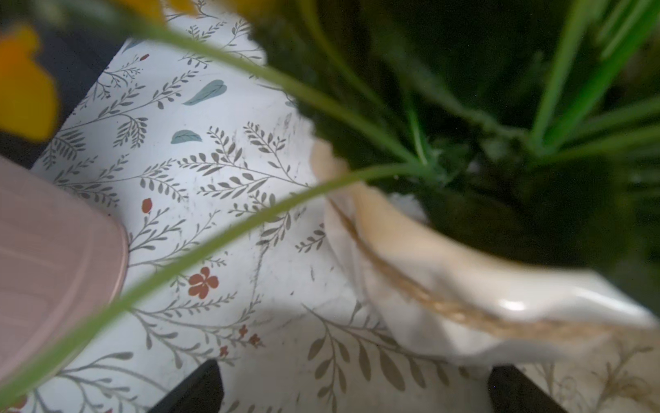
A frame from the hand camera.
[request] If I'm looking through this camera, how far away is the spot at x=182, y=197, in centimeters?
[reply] 16.4cm.
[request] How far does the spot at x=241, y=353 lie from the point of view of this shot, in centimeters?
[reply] It's 11.5cm away.
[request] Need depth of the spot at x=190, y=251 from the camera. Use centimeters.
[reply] Around 14.2cm.
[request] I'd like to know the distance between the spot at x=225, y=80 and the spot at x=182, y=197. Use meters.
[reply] It comes to 0.094m.
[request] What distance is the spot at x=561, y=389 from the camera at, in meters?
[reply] The spot at x=561, y=389 sits about 0.085m away.
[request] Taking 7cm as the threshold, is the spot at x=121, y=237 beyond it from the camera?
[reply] Yes.
